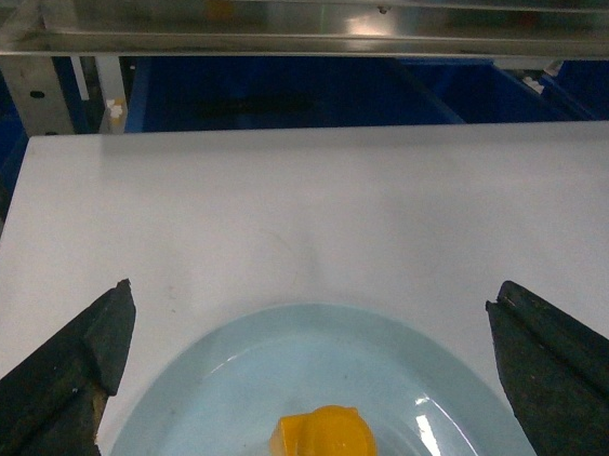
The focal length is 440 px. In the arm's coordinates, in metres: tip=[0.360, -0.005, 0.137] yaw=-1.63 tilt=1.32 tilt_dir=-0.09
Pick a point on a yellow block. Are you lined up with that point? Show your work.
Yellow block: pixel (326, 432)
Where the gripper would land if lowered vertically: (276, 423)
Gap right in the picture ≈ 0.014 m
Gap up in the picture ≈ -0.007 m
Picture right, in the arm's axes = (cos(yaw), sin(yaw)) = (cos(-1.63), sin(-1.63)) = (-0.059, -0.998)
Picture up, in the arm's axes = (-sin(yaw), cos(yaw)) = (0.998, -0.059)
Move = gap right × picture right + gap up × picture up = 0.014 × (-0.059, -0.998) + (-0.007) × (0.998, -0.059) = (-0.008, -0.014) m
Target = tip + move = (0.360, -0.005) + (-0.008, -0.014) = (0.352, -0.019) m
Length of the move = √((-0.008)² + (-0.014)²) = 0.016 m
Lined up (within 0.02 m)? 0.016 < 0.02, so yes
